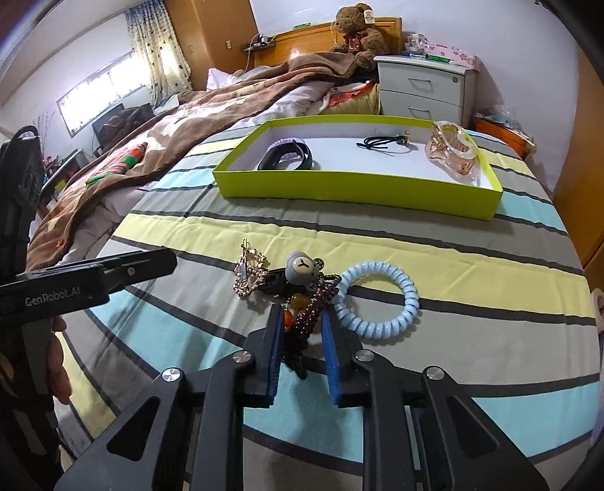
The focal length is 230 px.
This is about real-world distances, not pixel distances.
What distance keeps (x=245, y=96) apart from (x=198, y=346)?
1236mm

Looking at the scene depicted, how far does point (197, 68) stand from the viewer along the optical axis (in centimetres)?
163.3

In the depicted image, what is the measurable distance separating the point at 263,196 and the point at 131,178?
49.2cm

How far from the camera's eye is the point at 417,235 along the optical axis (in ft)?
0.534

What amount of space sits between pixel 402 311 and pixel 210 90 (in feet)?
7.287

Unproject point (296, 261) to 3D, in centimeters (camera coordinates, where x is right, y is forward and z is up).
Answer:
(-0.2, 13.5, -0.5)

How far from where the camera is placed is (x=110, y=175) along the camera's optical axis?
481mm

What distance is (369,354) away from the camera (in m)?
0.078

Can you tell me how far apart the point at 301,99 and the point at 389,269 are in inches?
30.24

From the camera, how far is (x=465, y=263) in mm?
138

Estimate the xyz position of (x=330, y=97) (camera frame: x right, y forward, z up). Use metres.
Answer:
(0.125, 0.796, 0.642)

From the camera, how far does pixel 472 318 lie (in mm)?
113

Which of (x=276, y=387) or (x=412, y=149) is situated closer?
(x=276, y=387)

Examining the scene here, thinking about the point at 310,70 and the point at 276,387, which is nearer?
the point at 276,387

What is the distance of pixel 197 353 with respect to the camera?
0.134 meters

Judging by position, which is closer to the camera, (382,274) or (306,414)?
(306,414)

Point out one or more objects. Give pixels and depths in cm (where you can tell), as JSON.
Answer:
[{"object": "lime green box", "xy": [340, 185], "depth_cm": 18.6}, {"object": "dark beaded bracelet", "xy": [306, 314]}, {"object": "grey bear-head hair tie", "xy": [300, 266]}, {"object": "light blue spiral hair tie", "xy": [381, 298]}, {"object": "rhinestone hair clip", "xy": [249, 274], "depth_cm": 16.4}]

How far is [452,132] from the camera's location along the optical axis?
0.661 ft
